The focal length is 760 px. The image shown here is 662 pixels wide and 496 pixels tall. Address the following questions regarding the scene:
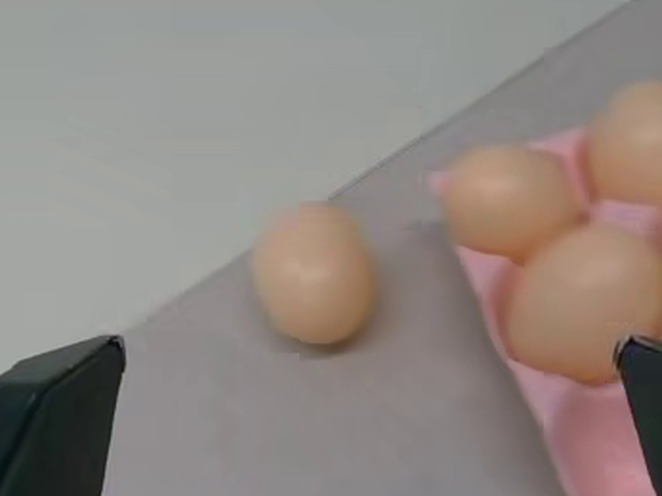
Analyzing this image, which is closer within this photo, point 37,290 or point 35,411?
point 35,411

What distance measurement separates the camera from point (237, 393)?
0.233 metres

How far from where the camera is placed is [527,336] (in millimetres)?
203

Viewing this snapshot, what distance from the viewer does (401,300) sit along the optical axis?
25.2 cm

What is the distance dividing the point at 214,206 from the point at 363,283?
0.307 ft

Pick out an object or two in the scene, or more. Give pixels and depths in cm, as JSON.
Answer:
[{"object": "egg", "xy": [315, 271], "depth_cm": 22.7}]

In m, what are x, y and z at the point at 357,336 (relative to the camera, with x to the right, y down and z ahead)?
(0.008, 0.029, 0.243)

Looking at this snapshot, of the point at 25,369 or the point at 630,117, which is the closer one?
the point at 25,369

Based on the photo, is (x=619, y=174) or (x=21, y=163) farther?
(x=21, y=163)

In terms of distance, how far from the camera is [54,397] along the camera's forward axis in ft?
0.248

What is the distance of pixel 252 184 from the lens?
0.309m

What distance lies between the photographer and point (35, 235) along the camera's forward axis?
0.999 feet

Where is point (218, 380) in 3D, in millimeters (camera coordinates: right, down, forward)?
(-36, 43, 237)

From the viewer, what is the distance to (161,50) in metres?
0.400

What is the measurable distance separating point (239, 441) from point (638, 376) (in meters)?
0.142

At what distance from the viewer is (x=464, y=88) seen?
0.338m

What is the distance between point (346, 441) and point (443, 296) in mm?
63
